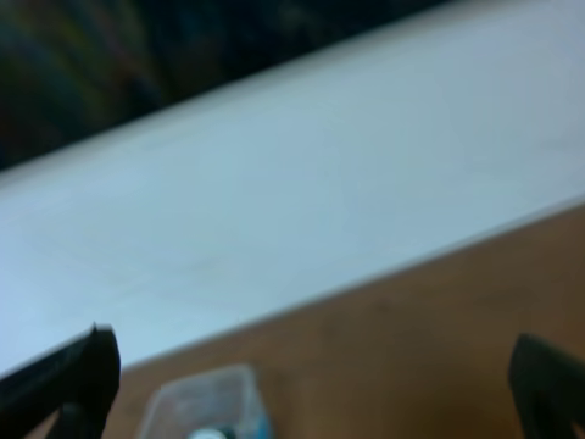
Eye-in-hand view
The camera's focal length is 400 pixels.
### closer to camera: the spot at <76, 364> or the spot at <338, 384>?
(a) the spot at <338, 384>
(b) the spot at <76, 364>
(b) the spot at <76, 364>

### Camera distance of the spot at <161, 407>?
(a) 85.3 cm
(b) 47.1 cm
(b) 47.1 cm

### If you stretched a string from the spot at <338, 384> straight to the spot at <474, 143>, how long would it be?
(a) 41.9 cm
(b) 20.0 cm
(a) 41.9 cm

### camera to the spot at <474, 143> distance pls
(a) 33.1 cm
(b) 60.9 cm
(b) 60.9 cm

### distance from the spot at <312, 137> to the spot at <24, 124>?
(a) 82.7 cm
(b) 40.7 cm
(b) 40.7 cm

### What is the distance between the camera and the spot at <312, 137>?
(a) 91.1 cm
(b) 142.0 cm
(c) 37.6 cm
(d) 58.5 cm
(d) 58.5 cm

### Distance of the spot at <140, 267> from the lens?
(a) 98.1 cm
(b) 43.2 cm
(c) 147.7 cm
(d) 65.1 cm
(d) 65.1 cm

